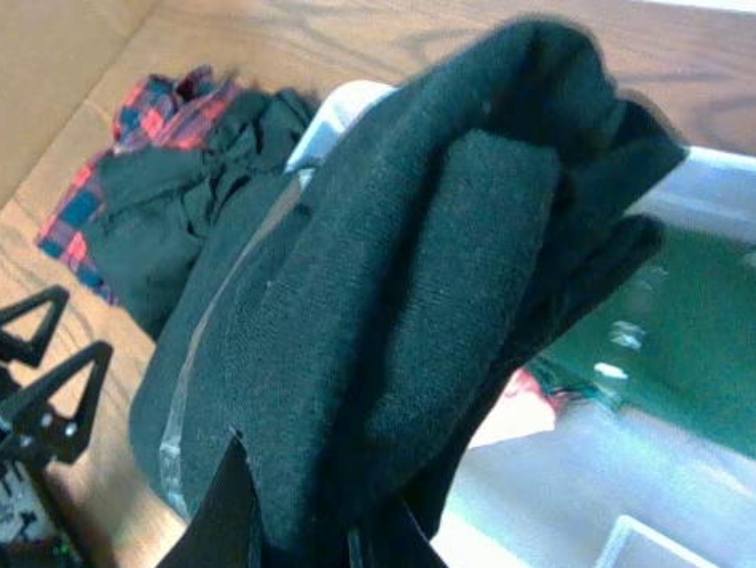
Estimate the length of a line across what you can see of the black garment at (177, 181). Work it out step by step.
Real size ≈ 25.8 cm
Endpoints: (105, 281), (243, 93)
Size in the image = √((243 - 105)² + (281 - 93)²) = 233 px
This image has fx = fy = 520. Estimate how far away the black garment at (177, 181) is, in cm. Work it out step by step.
Distance from the camera = focal length × real size / size in the image = 520 × 25.8 / 233 = 57.6 cm
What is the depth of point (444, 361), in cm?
7.7
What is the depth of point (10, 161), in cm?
82.8
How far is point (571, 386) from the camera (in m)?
0.334
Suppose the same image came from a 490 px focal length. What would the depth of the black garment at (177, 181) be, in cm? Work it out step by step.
Distance from the camera = focal length × real size / size in the image = 490 × 25.8 / 233 = 54.3 cm
